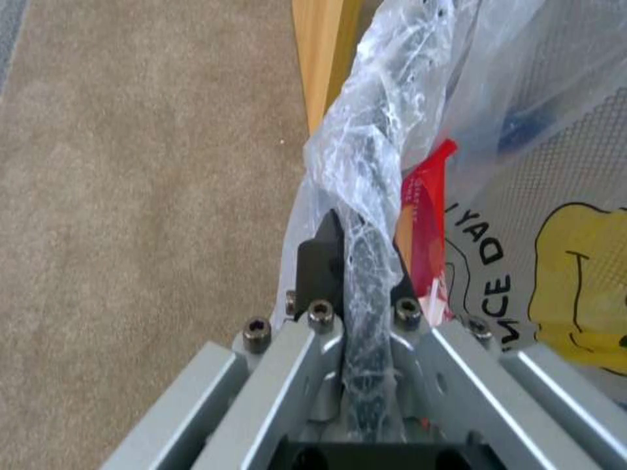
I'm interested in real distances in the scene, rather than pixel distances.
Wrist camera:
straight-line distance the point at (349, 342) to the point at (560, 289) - 8 inches
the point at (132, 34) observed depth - 26 inches
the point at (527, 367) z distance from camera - 3 inches
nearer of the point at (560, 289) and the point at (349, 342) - the point at (349, 342)
